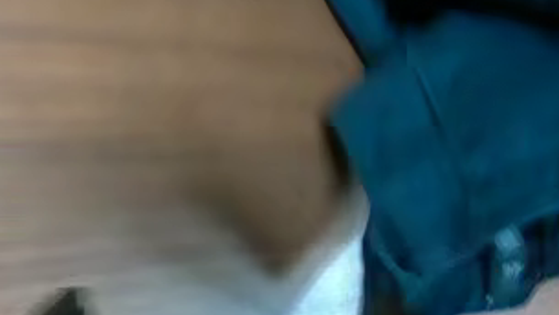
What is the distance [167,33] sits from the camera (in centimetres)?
35.6

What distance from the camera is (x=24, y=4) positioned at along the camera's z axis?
30.3 cm

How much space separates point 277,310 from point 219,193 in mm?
93

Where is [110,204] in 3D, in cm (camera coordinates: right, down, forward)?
(-9.6, 2.6, 33.6)

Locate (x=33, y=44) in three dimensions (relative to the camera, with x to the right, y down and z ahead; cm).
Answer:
(-13.2, -6.0, 30.7)

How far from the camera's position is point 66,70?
318 millimetres

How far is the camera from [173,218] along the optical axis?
36.1cm

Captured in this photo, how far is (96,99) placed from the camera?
1.079 feet

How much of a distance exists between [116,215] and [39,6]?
124 millimetres

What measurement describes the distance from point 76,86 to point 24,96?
1.13 inches

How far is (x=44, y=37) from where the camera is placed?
31.0cm

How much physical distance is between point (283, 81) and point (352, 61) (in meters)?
0.07

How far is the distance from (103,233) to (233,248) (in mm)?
90

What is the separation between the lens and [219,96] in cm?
37.9

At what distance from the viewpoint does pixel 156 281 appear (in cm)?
35.5

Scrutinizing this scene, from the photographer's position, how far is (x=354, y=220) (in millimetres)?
455

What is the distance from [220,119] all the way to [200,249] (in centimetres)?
8.2

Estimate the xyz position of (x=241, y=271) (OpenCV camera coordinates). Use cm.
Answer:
(-2.6, 7.3, 39.2)
